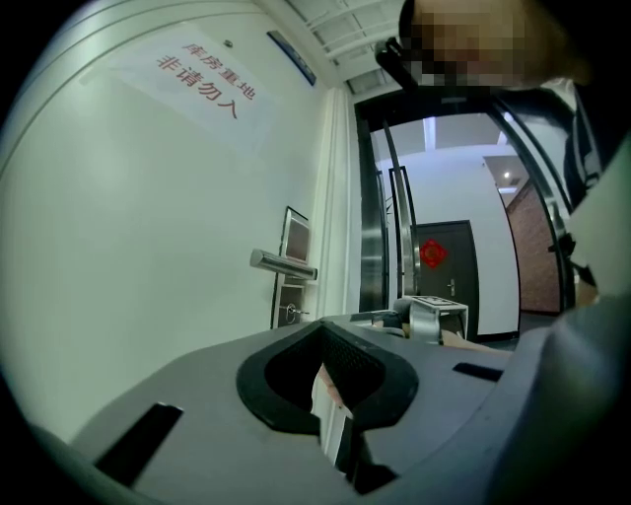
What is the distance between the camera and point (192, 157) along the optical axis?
14.1 cm

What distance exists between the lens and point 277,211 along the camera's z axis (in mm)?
270

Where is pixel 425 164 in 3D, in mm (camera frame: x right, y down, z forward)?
(2929, -2381, 3187)

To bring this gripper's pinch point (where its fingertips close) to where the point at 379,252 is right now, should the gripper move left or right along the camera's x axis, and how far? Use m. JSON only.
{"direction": "right", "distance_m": 0.288}

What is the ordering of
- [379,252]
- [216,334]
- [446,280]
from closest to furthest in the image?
[216,334]
[379,252]
[446,280]

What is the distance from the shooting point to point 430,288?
3254 millimetres

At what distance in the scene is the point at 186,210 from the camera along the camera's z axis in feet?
0.469

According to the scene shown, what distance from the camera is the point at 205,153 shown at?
15.5 centimetres

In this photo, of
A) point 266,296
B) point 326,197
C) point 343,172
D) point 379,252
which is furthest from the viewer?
point 379,252

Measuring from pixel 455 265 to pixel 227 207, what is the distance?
455.3 centimetres

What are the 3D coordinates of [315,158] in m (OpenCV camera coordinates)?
(-0.008, -0.270, 0.390)

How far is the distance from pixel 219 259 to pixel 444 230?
4701 millimetres

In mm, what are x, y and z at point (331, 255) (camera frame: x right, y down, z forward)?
(34, 11, 357)

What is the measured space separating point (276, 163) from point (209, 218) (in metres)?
0.180

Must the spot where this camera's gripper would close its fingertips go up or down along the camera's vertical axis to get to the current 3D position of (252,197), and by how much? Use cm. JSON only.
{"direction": "up", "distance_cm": 14.2}

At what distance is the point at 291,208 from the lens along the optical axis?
297 mm

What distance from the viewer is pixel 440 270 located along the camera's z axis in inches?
126.06

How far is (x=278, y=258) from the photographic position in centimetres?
18.0

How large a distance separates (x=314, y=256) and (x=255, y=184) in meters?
0.189

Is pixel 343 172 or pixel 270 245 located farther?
pixel 343 172

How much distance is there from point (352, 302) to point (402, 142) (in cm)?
483.4

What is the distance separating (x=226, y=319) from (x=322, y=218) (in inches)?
11.20

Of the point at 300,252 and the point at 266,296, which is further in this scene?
the point at 300,252

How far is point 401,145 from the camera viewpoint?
331.4 centimetres

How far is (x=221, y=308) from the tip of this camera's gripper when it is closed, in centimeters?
15.5

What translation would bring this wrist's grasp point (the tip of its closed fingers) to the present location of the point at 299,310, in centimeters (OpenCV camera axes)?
(-4.6, 6.6, 17.7)

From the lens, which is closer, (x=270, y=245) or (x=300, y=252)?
(x=270, y=245)
